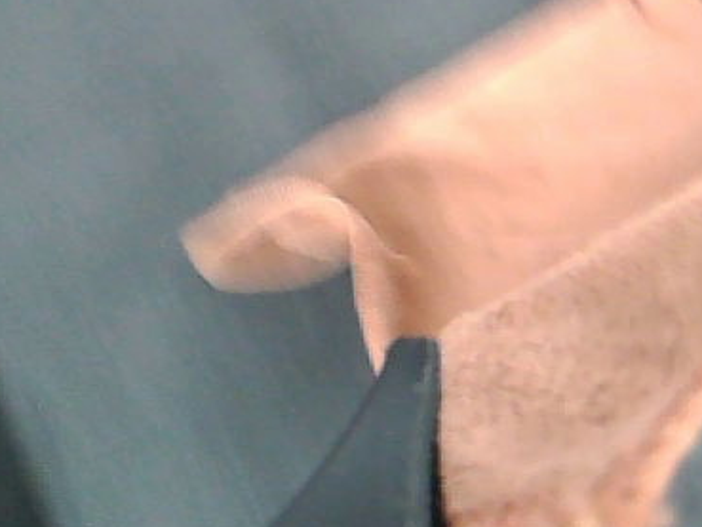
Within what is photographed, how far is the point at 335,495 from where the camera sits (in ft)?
0.277

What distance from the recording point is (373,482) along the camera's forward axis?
0.086 meters

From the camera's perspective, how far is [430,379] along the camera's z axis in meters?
0.105

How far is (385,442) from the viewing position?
0.302 ft

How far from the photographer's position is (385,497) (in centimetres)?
8.3
